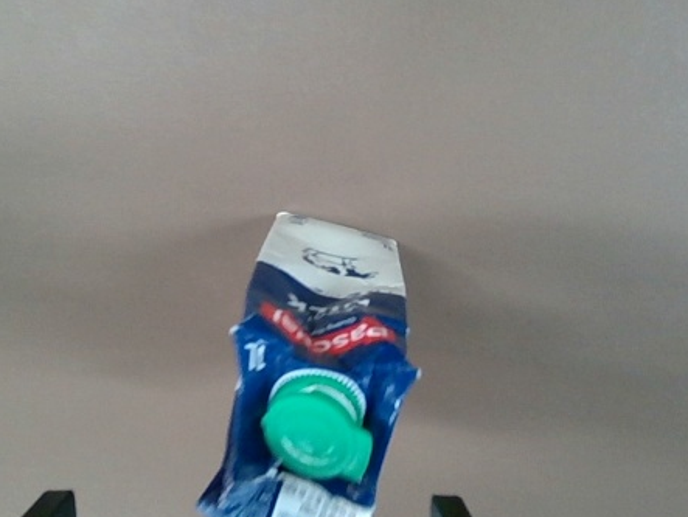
Prompt: How far from the camera would you say pixel (364, 511) is? No need to be exact. Tell me briefly.
Response: Maybe 20 cm.

Prompt: Please tell me whether pixel (345, 402) or pixel (112, 275) is farther from the camera. Answer in a sentence.
Response: Pixel (112, 275) is the farther one.

Prompt: how far between pixel (471, 166) and pixel (112, 275)
No need to be exact. Tell me briefly.
Response: Roughly 24 cm.

Prompt: What's farther from the viewpoint: pixel (24, 260) or pixel (342, 382)? Answer in a sentence.
Response: Pixel (24, 260) is farther.

Prompt: Checking: how far is pixel (24, 260) from pixel (364, 511)? No need to be exact. Tell me briefly.
Response: 30 cm

Prompt: Pixel (340, 242) is how far from the camera? No need to be exact. Answer in a sentence.
Response: That's 33 cm.

Prompt: Say the depth of pixel (471, 166). No need to be exact. Tell me briefly.
Response: Roughly 36 cm.

